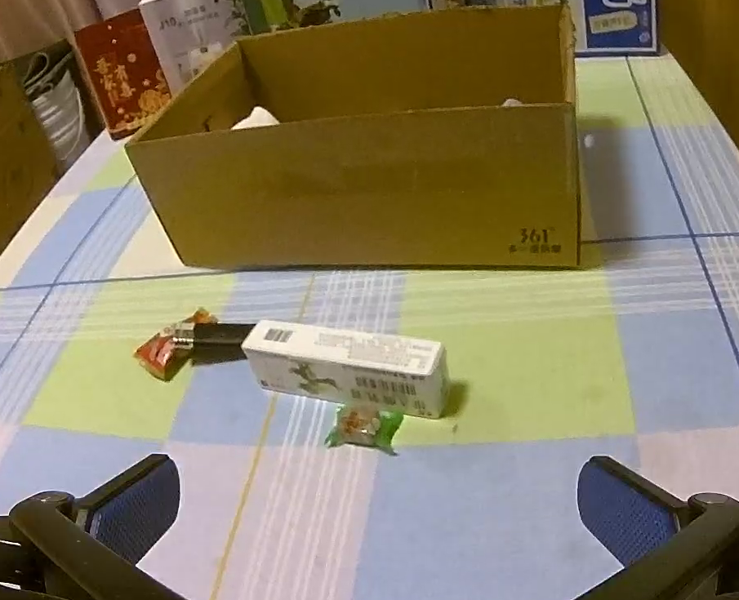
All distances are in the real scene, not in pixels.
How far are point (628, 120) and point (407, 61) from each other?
0.737 feet

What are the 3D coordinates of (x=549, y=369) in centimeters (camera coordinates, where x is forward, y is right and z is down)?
(35.9, 11.0, 4.2)

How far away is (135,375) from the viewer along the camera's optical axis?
436mm

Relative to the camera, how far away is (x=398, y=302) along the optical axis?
436 millimetres

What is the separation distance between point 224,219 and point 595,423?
0.31 m

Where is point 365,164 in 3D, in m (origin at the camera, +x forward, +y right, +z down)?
(0.398, -0.003, -0.090)

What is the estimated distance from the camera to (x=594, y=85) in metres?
0.61

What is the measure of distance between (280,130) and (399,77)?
0.22 metres

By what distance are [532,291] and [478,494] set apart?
0.16m

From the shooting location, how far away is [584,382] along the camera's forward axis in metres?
0.35

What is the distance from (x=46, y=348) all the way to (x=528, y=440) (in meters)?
0.41

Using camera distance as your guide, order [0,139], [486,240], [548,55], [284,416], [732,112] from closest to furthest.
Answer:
[284,416]
[486,240]
[548,55]
[732,112]
[0,139]

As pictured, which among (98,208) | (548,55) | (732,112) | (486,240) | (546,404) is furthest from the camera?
(732,112)

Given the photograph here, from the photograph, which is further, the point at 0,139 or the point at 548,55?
the point at 0,139

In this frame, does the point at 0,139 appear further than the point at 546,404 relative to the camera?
Yes

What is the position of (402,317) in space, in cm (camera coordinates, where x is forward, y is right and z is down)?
(42.3, 2.3, 1.2)

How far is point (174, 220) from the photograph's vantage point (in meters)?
0.48

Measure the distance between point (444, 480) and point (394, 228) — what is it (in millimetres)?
188

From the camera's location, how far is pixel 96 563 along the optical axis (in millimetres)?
68

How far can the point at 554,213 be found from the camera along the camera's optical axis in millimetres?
389

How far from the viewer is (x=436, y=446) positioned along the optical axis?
1.109 feet

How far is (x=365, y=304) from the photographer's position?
44.2cm

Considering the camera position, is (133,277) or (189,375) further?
(133,277)
